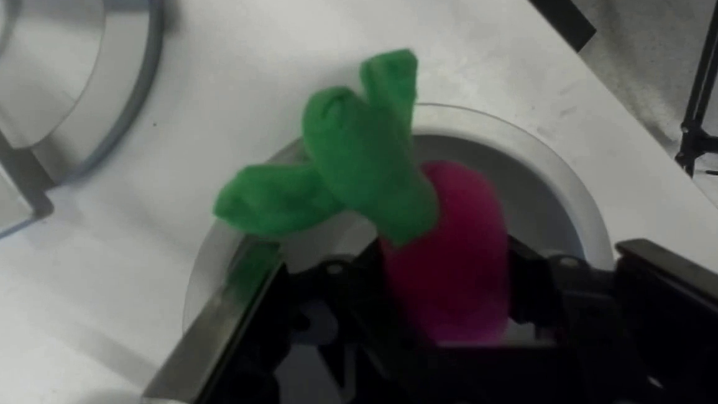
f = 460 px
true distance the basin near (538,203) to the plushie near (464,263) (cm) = 7.6
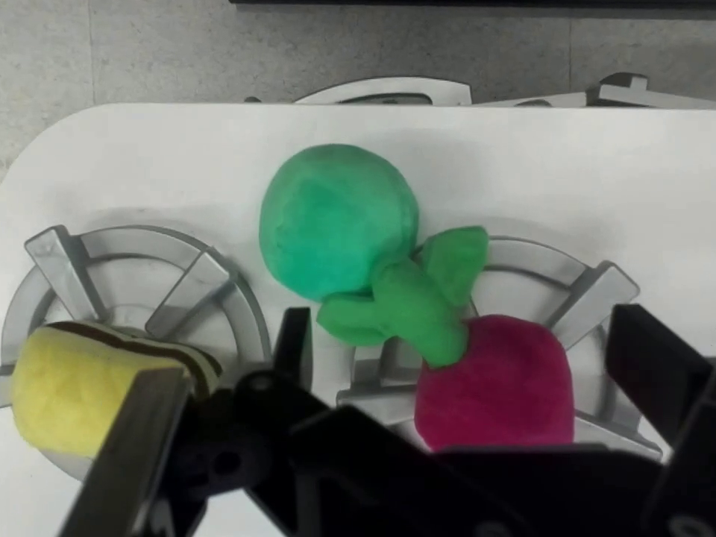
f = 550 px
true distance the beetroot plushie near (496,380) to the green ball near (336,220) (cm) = 8.8
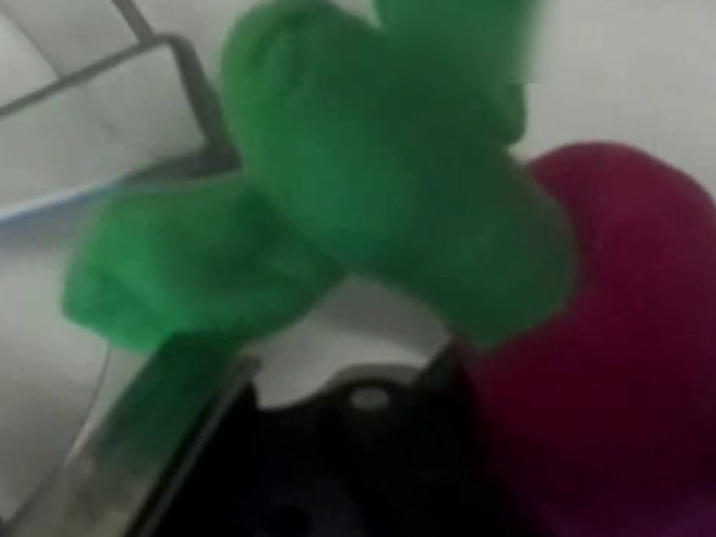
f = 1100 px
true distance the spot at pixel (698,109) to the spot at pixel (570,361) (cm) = 7.8
